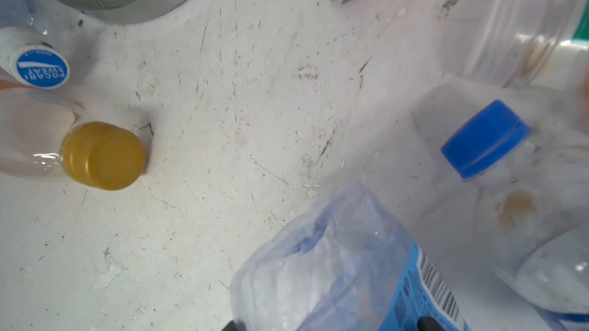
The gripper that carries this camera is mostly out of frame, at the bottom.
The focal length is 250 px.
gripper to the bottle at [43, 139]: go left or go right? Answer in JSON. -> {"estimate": "left"}
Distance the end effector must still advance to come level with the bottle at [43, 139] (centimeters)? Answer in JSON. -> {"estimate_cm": 10.0}
